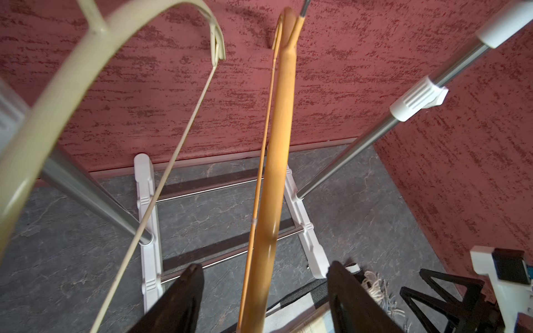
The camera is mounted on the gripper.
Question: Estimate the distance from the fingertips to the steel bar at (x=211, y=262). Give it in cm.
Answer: 38.2 cm

